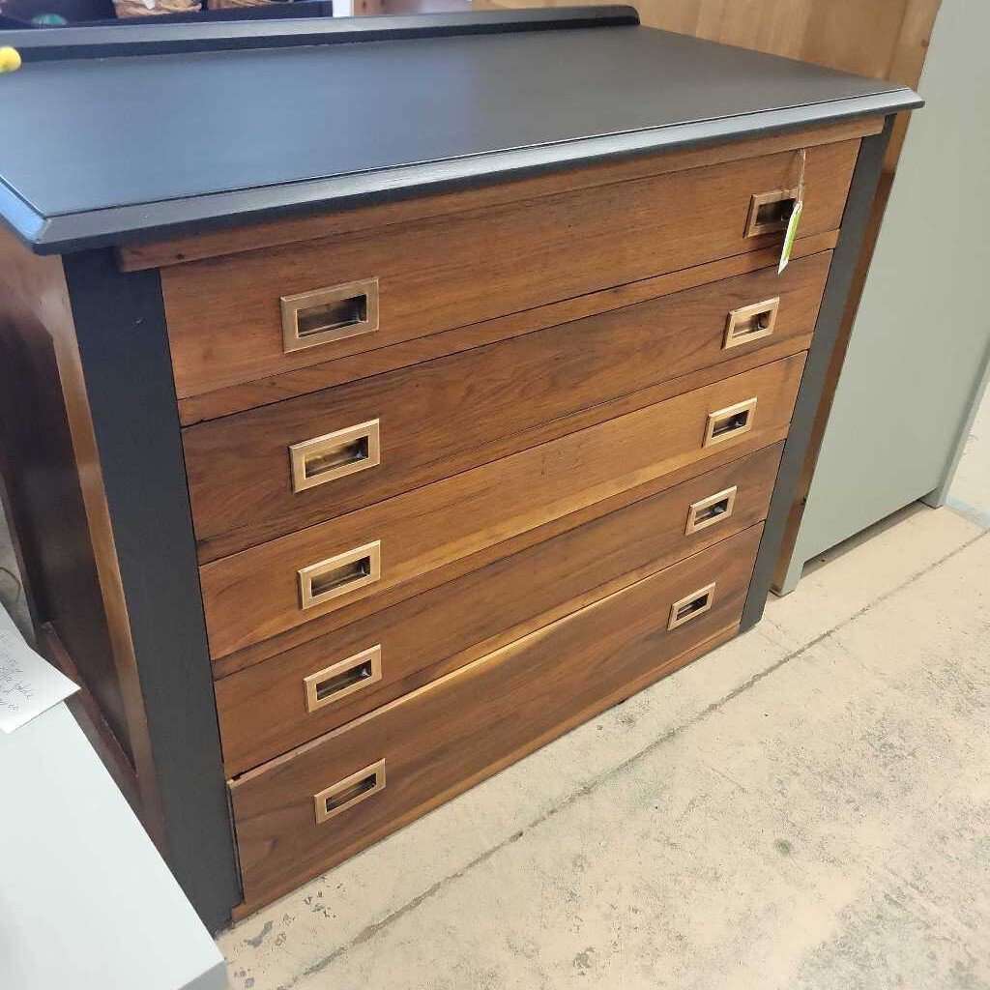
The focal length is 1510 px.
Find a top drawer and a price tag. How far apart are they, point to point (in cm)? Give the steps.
Top drawer: at (473, 264), depth ≈ 168.7 cm
Price tag: at (794, 217), depth ≈ 196.8 cm
Gap across the image ≈ 42.7 cm
Depth gap = 196.8 - 168.7 = 28.1 cm
Total distance = sqrt(gap across the image^2 + depth gap^2) = sqrt(42.7^2 + 28.1^2) = 51.1 cm
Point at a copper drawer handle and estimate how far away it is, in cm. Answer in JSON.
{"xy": [329, 314], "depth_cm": 161.5}
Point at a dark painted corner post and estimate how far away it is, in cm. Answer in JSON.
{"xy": [172, 555], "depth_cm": 160.8}
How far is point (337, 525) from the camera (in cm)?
172.9
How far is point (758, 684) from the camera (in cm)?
243.8
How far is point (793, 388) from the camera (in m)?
2.253
